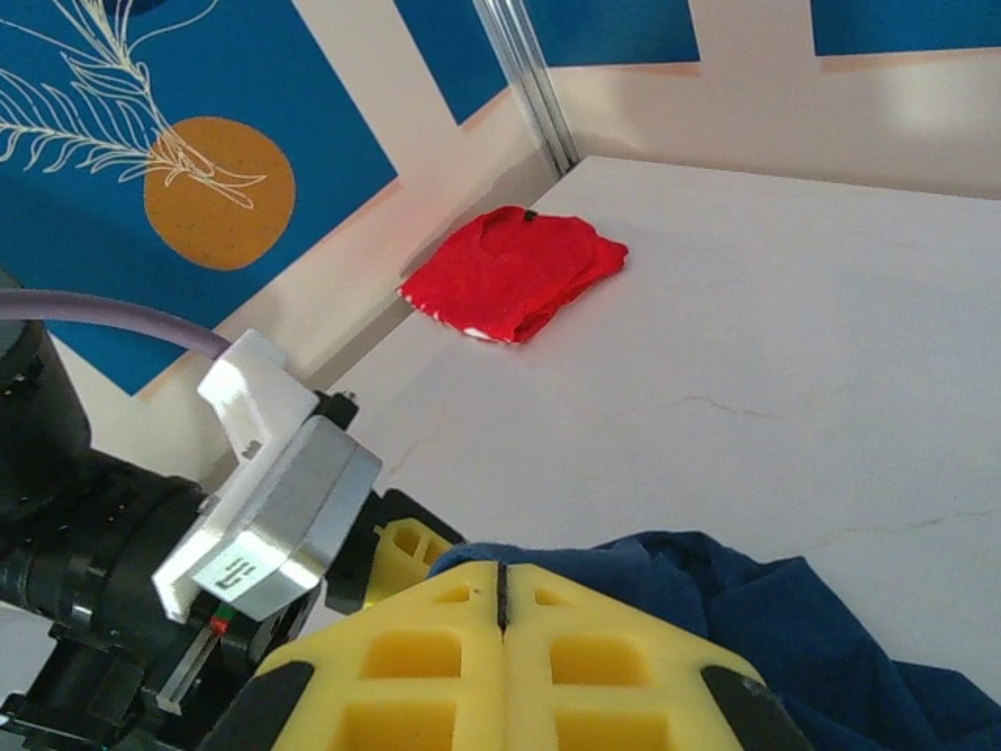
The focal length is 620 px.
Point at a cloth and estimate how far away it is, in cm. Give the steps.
Location: (516, 265)
Opposite edges: (443, 322), (579, 219)
Size in the image = √((579 − 443)² + (322 − 219)²) = 171 px
True size ≈ 19.6 cm
Distance = focal length × true size / size in the image = 620 × 19.6 / 171 = 71.1 cm
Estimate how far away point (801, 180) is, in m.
0.638
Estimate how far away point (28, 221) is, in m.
0.576
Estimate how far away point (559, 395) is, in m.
0.583
